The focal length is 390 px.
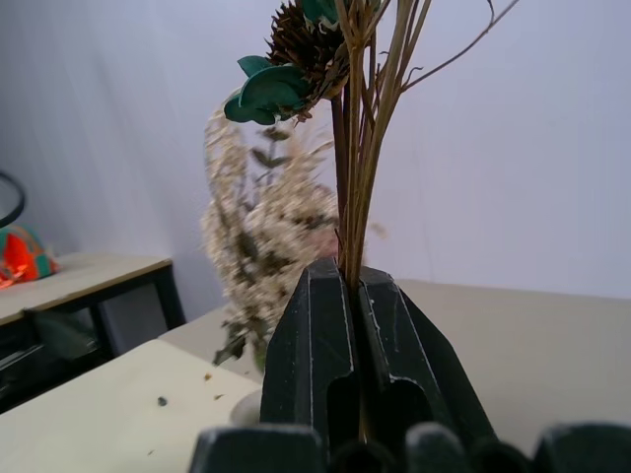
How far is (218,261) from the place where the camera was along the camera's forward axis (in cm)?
25.9

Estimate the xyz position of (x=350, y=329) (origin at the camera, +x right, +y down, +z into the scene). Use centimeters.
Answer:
(0.7, 1.6, 6.6)

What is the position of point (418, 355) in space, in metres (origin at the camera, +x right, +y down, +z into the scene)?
(0.018, 0.020, 0.064)

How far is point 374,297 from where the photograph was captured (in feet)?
0.247

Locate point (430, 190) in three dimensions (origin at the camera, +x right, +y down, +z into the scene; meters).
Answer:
(0.208, -0.079, 0.680)

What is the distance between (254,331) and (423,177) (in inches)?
20.30

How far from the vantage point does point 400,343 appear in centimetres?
6.5

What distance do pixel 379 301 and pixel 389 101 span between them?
0.042 metres

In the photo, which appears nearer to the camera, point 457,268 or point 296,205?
point 296,205

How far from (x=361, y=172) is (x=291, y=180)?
151mm

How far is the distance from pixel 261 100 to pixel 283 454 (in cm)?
7.9

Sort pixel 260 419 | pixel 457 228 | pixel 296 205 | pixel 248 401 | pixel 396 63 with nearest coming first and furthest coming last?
pixel 260 419
pixel 396 63
pixel 296 205
pixel 248 401
pixel 457 228

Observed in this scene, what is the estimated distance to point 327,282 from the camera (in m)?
0.078

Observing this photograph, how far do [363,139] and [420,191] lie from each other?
2.087 feet

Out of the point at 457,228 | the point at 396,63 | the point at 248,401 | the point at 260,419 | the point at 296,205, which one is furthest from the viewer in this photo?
the point at 457,228

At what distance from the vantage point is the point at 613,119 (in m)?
0.491

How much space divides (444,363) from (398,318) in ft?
0.035

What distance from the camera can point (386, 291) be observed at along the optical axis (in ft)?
0.252

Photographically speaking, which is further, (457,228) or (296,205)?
(457,228)

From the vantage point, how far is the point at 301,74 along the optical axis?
9.1cm

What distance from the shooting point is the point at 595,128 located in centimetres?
50.6

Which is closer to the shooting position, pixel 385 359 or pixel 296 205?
pixel 385 359

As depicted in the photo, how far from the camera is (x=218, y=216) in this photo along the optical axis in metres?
0.259
